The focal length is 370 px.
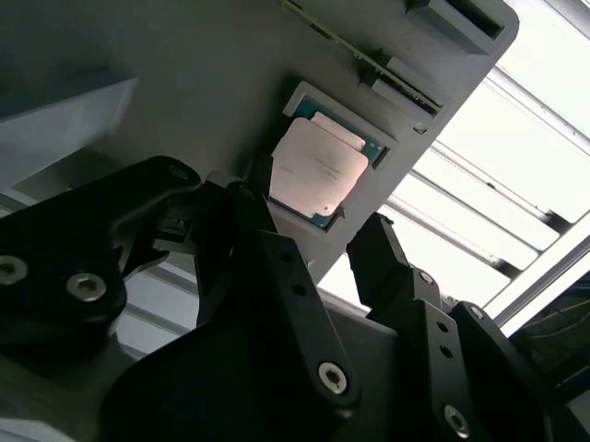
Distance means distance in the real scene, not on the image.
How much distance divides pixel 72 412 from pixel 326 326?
0.144 ft

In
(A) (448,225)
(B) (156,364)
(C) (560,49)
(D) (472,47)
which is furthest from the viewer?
(A) (448,225)

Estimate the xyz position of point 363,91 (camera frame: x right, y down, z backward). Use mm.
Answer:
(34, -62, -176)

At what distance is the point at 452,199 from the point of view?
0.693 feet

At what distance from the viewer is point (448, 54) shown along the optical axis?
0.550ft

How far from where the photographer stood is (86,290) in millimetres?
62

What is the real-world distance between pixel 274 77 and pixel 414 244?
129 mm

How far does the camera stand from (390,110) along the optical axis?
0.590ft

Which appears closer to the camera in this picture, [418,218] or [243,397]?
[243,397]

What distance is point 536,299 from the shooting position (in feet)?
0.80

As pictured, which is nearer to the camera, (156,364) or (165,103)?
(156,364)

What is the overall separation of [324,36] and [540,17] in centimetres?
10.3

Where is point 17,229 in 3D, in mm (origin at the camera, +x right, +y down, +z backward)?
(-50, 2, -66)

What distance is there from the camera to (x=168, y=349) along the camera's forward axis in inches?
2.55

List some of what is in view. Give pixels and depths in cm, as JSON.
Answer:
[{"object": "cpu", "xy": [320, 166], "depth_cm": 17.9}]

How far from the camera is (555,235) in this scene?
222 mm

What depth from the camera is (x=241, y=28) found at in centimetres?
16.4

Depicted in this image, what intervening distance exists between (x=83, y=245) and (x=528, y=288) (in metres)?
0.26
